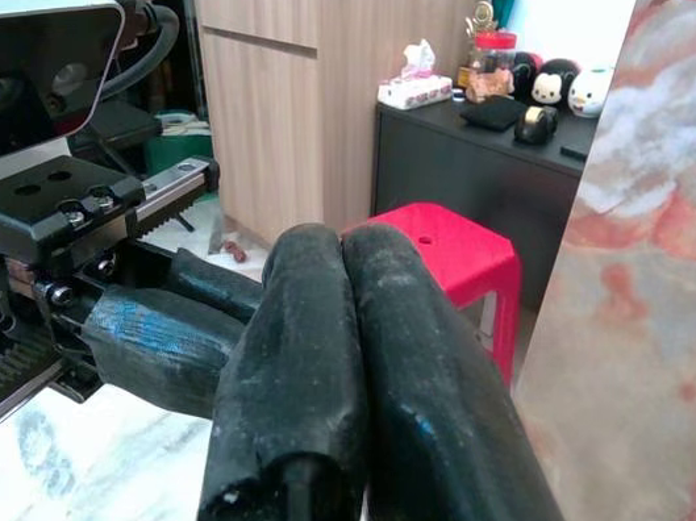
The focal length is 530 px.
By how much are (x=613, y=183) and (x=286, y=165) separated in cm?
86.1

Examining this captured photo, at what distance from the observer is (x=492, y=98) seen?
968 millimetres

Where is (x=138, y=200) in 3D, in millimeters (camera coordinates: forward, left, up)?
(138, 56, 16)

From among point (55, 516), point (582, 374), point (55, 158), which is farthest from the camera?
point (55, 516)

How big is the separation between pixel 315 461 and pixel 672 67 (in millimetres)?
317

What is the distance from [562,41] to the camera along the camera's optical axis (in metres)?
1.00

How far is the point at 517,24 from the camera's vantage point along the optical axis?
104.7 centimetres

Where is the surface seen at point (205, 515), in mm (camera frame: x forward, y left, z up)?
(60, 16, -29)

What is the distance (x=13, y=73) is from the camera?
4.29 inches

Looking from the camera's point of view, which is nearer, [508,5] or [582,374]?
[582,374]

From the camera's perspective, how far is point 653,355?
37.1cm

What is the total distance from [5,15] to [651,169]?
31.7 centimetres

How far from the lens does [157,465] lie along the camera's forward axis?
3.448 feet

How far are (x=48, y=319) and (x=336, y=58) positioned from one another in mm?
909

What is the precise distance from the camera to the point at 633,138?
0.31 metres

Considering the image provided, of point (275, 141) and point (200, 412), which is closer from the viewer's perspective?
point (200, 412)

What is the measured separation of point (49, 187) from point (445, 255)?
675 mm

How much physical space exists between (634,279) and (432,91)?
0.72 metres

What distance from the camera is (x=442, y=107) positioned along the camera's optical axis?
99.0 centimetres

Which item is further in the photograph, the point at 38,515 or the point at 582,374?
the point at 38,515

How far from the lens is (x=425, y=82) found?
1.00 m

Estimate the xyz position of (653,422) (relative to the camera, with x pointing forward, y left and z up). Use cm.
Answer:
(39.6, -22.3, -11.9)

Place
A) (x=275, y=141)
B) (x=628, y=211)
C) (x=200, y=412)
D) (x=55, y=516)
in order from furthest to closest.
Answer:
(x=275, y=141), (x=55, y=516), (x=628, y=211), (x=200, y=412)
